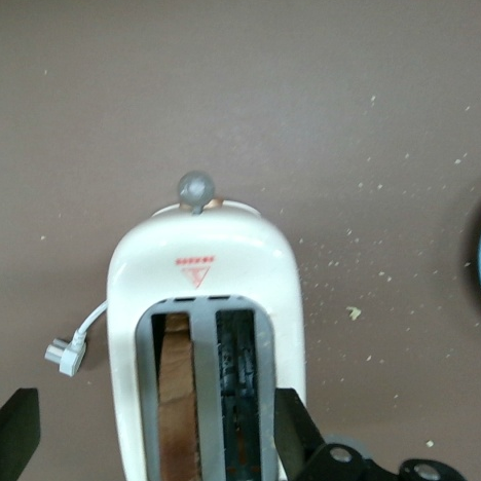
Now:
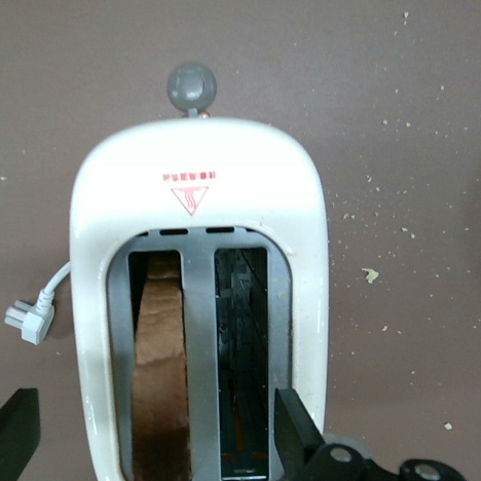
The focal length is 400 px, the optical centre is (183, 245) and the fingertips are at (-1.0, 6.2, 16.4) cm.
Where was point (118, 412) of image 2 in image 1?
[145, 437]
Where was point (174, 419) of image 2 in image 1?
[188, 441]
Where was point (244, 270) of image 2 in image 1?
[238, 323]
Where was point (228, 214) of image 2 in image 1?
[224, 286]
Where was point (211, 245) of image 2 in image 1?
[212, 308]
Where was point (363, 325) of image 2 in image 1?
[350, 355]
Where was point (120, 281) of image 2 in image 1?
[145, 335]
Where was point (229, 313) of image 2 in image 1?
[229, 354]
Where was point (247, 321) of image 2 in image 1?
[243, 360]
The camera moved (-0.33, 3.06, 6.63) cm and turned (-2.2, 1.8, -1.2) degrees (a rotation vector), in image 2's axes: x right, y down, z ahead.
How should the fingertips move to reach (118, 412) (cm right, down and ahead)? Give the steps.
Same point in image 1: (145, 437)
Lens distortion: small
With the camera's turn undone = (145, 437) rotated by (2.2, -1.8, 1.2) degrees = (129, 418)
Disparity in x = 129 − 118 = 11 px
Pixels from centre = 129 − 183 = -54 px
Depth = (focal length × move right − pixels from centre × move ahead) / disparity = (400 × (-0.33) − (-54) × 6.63) / 11 = (-132 − (-358.02)) / 11 = 226.02 / 11 = 20.5 cm
Right of the camera = (x − centre x) × depth / focal length = (118 − 183) × 20.5 / 400 = -3.3 cm
Down from the camera = (y − centre y) × depth / focal length = (412 − 245) × 20.5 / 400 = 8.6 cm
From the fingertips = (right, down, depth) − fingertips = (-3.3, 8.6, 20.5) − (-1.0, 6.2, 16.4) = (-2.3, 2.4, 4.1) cm
Would the fingertips close on that exact spot? no
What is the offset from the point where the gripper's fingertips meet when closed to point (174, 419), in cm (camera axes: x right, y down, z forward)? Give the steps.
Same point in image 1: (188, 441)
Lens distortion: small
With the camera's turn undone = (188, 441) rotated by (2.2, -1.8, 1.2) degrees = (172, 422)
Disparity in y = 422 − 419 = 3 px, too small to triangulate
Estimated depth ≈ 13.0 cm
Right of the camera = (x − centre x) × depth / focal length = (174 − 183) × 13.0 / 400 = -0.3 cm
Down from the camera = (y − centre y) × depth / focal length = (419 − 245) × 13.0 / 400 = 5.7 cm
From the fingertips = (right, down, depth) − fingertips = (-0.3, 5.7, 13.0) − (-1.0, 6.2, 16.4) = (0.7, -0.5, -3.4) cm
Would the fingertips close on that exact spot? maybe
